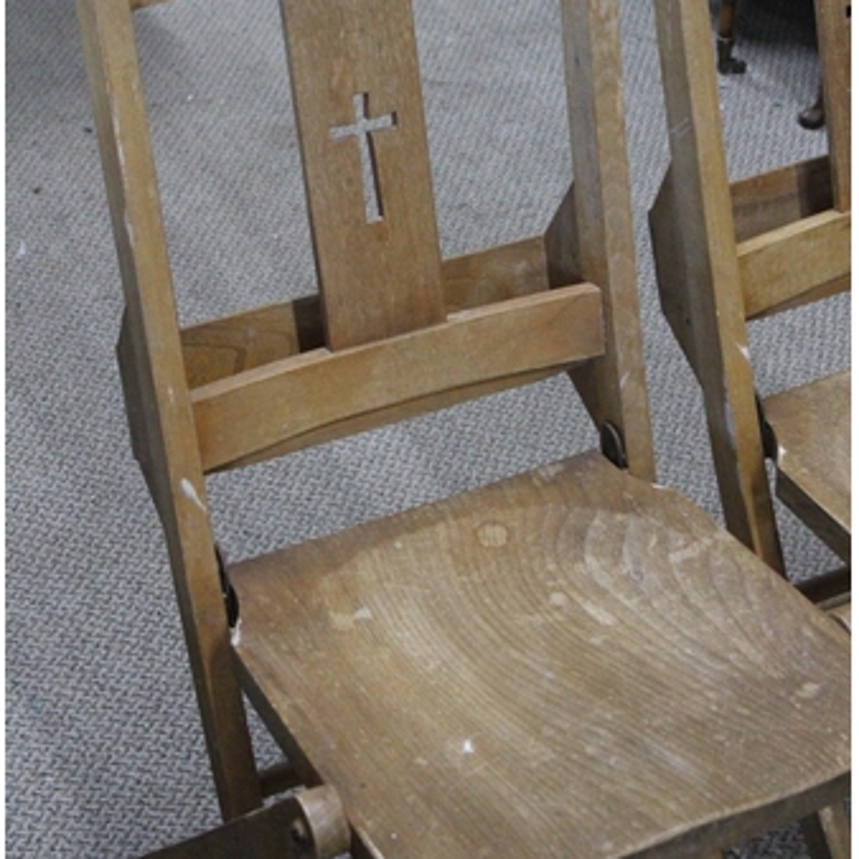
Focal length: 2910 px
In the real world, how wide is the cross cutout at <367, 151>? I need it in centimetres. 4.6 centimetres
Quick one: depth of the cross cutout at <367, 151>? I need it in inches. 81.2 inches
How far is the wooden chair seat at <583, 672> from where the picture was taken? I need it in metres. 1.998 metres
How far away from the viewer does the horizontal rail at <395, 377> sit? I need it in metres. 2.107 metres
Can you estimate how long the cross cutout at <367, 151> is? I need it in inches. 3.5 inches
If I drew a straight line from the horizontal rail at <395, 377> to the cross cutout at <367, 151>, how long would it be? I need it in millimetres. 167 millimetres
